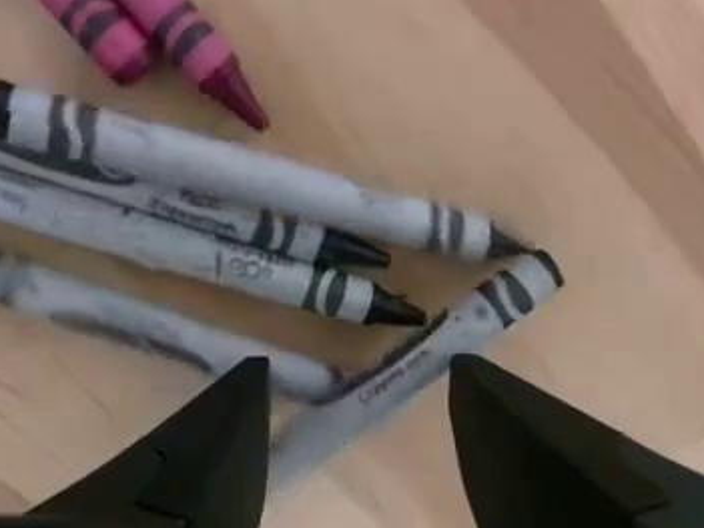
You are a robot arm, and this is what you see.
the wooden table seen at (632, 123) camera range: 4.7 inches
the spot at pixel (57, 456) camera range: 4.6 inches
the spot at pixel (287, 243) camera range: 4.2 inches
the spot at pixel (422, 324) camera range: 4.7 inches
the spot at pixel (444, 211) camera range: 4.4 inches
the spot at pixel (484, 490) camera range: 3.6 inches
